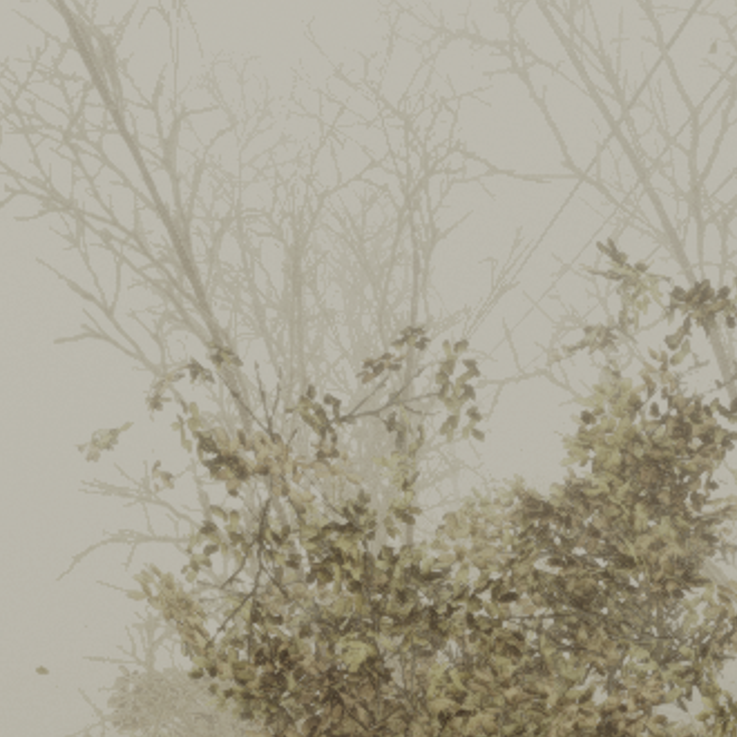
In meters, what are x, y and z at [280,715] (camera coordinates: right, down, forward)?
(-0.57, 2.27, 4.39)

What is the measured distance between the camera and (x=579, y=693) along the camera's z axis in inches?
163

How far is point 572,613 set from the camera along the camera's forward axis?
444cm

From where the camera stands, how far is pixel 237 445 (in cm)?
382

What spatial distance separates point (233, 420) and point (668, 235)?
19.3 feet

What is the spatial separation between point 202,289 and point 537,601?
4.60 meters

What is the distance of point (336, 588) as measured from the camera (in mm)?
3402

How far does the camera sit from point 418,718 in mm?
4235

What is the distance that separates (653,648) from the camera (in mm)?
4500

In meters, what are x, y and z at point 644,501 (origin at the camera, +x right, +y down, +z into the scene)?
(1.76, 0.86, 4.29)

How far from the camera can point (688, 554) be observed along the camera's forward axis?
487 cm

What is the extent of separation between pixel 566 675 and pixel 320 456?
1.99 meters

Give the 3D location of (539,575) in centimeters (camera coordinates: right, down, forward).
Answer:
(106, 128, 415)
